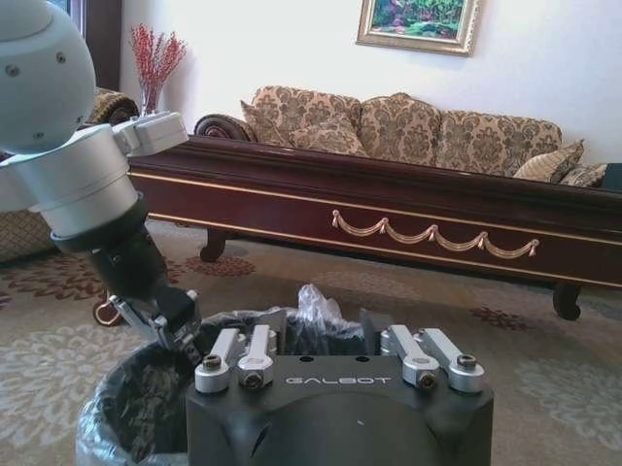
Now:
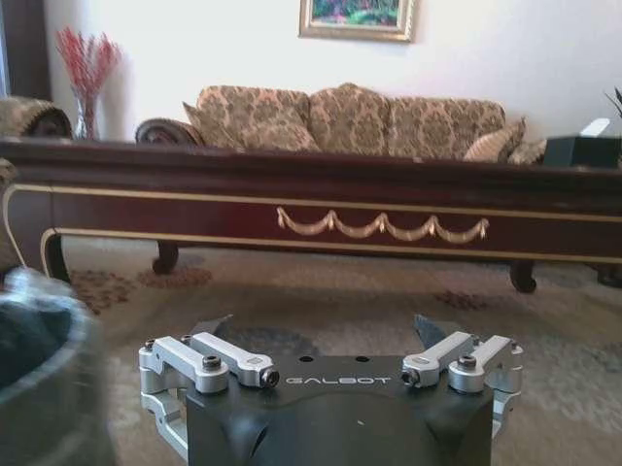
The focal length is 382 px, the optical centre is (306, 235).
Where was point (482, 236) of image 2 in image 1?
[531, 255]
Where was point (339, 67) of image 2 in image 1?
[394, 76]
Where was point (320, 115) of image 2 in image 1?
[370, 122]
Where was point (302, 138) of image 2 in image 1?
[351, 143]
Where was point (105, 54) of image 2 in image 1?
[171, 51]
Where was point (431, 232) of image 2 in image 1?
[479, 246]
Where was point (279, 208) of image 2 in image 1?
[335, 209]
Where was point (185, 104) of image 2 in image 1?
[242, 102]
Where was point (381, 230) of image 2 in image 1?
[430, 239]
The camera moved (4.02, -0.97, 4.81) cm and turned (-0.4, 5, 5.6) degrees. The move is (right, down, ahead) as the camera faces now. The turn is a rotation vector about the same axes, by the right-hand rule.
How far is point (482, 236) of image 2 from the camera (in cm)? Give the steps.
In image 1: (531, 255)
Lens distortion: small
Without the rotation = (531, 255) rotated by (0.4, -5, -5.6) degrees = (489, 232)
Parallax in x = 489 - 482 = 7 px, too small to triangulate
Depth by eye ≈ 82.2 cm
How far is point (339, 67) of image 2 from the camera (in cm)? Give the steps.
In image 1: (394, 76)
Lens distortion: small
Without the rotation = (394, 76) rotated by (0.4, -5, -5.6) degrees = (344, 69)
Parallax in x = 344 - 339 = 5 px, too small to triangulate
Depth by eye ≈ 270.9 cm
